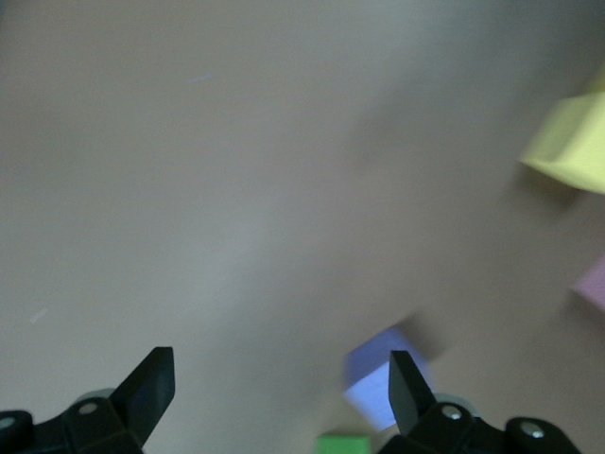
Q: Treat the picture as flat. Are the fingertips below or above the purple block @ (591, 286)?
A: below
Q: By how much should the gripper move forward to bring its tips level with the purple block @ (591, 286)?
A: 201 mm
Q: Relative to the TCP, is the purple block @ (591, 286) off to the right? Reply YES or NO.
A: YES
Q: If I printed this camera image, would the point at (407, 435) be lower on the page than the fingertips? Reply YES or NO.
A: YES
